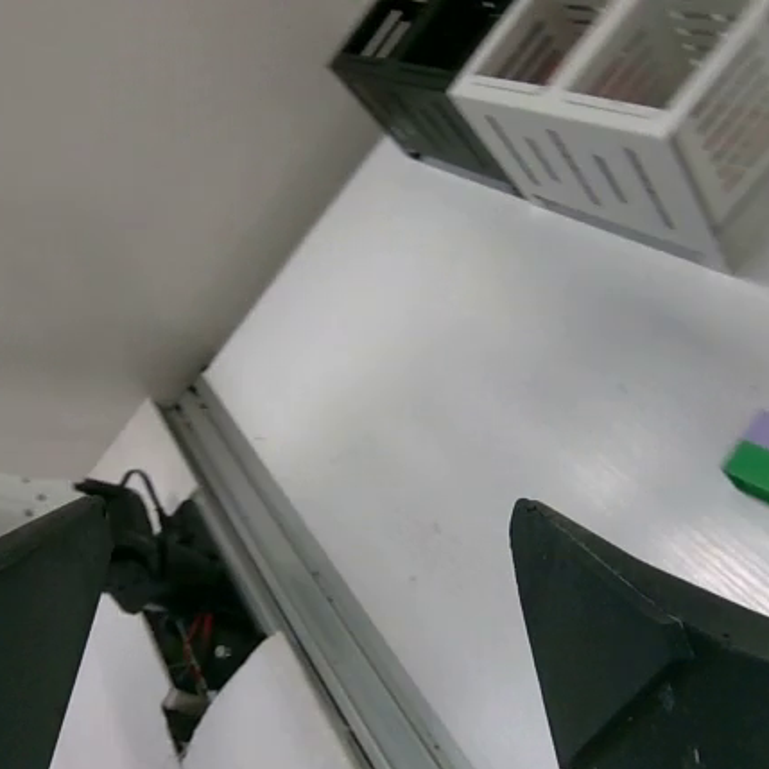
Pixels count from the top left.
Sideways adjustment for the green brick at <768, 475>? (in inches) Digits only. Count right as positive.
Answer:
8.8
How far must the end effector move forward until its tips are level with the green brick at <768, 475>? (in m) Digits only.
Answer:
0.127
